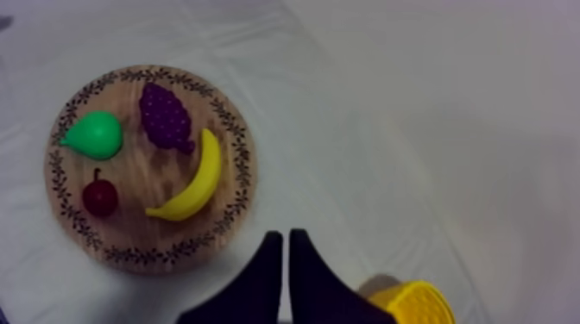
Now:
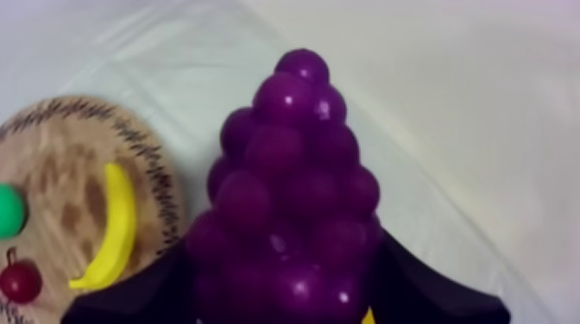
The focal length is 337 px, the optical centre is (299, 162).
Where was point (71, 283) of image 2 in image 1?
[147, 210]
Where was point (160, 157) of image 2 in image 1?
[243, 136]
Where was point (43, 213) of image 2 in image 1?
[135, 149]
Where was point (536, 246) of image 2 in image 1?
[503, 282]
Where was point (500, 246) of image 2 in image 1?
[474, 277]
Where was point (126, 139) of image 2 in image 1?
[220, 115]
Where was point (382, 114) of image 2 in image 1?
[404, 151]
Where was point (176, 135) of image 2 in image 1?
[257, 124]
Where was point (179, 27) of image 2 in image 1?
[270, 46]
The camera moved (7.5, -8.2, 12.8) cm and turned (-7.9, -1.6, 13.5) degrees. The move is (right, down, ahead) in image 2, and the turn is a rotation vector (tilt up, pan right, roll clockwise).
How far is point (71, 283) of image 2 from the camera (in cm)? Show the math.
Same point in image 1: (147, 210)
Lens distortion: too large to triangulate
Depth ≈ 28.5 cm
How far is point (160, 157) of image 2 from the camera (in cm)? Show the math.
Same point in image 1: (243, 136)
Lens distortion: too large to triangulate
Depth ≈ 36.1 cm
